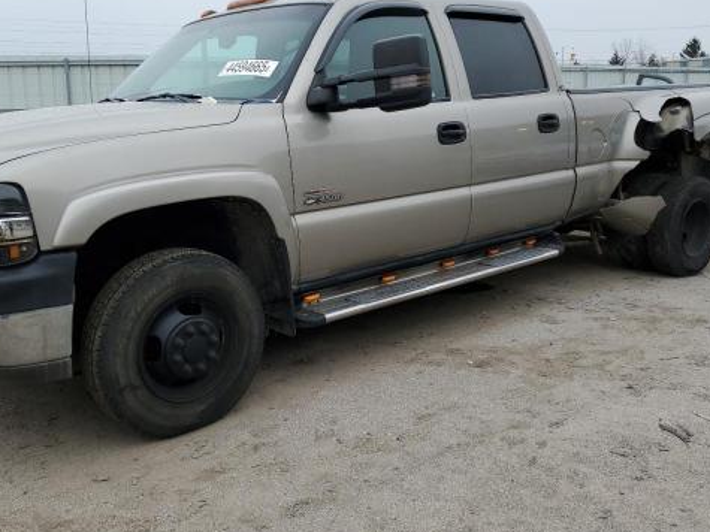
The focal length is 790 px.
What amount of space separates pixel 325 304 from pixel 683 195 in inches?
130

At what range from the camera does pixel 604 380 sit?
4.02 m

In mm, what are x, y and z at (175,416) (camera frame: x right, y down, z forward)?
(-762, 637, 3331)

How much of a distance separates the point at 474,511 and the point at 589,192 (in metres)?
3.18

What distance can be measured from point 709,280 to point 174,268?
4448 mm

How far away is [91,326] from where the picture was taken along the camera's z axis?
310cm

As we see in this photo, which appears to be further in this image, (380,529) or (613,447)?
(613,447)

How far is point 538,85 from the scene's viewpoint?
5104 mm

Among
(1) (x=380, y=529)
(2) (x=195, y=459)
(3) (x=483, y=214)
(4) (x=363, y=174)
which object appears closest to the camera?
(1) (x=380, y=529)

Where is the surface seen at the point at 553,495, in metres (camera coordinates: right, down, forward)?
(0.72, 0.83, 2.93)

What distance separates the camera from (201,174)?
328 centimetres

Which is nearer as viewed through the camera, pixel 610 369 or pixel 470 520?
pixel 470 520

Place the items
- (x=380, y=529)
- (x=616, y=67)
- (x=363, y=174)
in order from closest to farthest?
1. (x=380, y=529)
2. (x=363, y=174)
3. (x=616, y=67)

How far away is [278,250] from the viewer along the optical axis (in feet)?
12.0

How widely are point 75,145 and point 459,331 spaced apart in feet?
8.68

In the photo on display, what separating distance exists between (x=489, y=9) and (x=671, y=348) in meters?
2.29

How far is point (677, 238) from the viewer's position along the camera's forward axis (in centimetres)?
597

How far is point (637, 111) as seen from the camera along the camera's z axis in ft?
18.6

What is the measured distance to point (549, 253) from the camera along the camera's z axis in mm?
5113

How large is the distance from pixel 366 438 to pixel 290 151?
1.33 metres

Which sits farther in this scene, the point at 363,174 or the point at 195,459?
the point at 363,174

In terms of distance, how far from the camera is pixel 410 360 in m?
4.32

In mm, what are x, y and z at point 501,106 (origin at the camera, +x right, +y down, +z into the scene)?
(859, -938, 4666)
